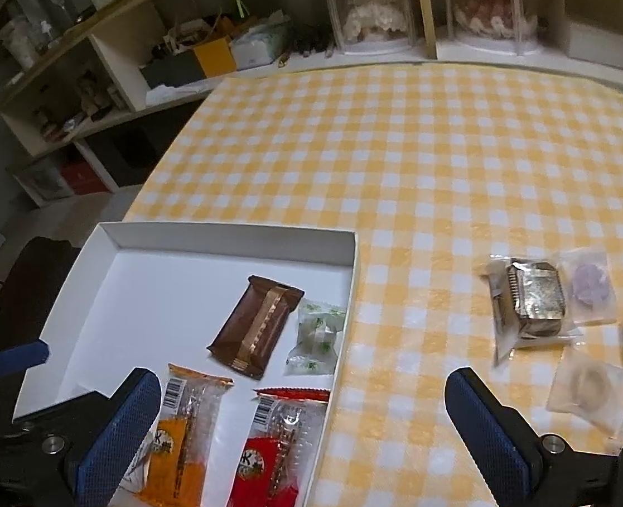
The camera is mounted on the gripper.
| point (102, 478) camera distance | 5.8 cm |
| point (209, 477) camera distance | 22.7 cm |
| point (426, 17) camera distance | 43.4 cm |
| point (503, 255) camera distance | 29.2 cm |
